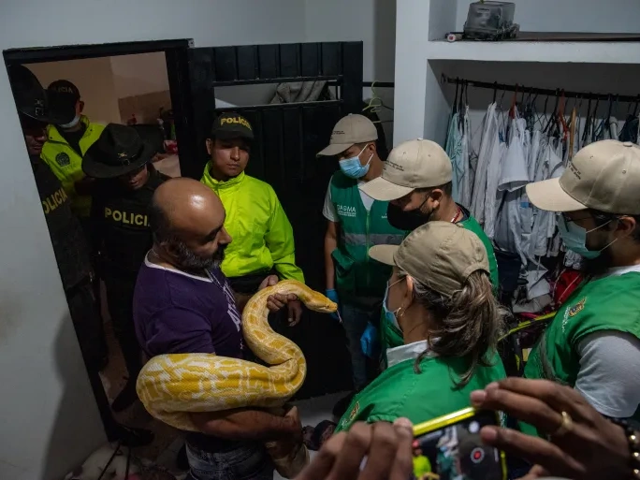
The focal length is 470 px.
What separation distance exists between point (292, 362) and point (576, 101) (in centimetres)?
224

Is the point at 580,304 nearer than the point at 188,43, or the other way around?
the point at 580,304

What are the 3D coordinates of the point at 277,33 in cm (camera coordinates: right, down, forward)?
(-28, -137, 315)

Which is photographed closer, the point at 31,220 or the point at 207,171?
the point at 31,220

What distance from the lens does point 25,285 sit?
2.05 meters

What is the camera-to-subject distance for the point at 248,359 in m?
1.86

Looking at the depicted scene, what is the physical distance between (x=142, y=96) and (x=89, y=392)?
373 centimetres

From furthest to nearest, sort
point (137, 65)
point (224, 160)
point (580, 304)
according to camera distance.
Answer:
point (137, 65), point (224, 160), point (580, 304)

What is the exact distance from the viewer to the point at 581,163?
1.51 m

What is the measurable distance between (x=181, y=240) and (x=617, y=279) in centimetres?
132

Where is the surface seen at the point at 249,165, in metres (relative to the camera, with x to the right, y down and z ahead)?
(-0.41, -0.44, 2.76)

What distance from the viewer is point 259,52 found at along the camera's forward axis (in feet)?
8.45

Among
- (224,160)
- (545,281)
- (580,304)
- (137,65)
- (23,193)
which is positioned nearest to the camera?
(580,304)

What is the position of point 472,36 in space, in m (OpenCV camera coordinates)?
(0.79, -1.06, 2.46)

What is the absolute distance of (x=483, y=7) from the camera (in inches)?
94.6

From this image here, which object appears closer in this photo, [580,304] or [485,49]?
[580,304]

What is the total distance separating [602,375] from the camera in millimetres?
1236

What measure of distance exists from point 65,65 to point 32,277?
10.0ft

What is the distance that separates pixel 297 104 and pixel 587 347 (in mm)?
1995

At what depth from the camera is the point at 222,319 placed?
5.31ft

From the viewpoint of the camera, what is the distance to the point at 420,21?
95.9 inches

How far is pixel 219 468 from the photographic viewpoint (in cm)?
167

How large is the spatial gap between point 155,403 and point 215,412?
0.60 ft
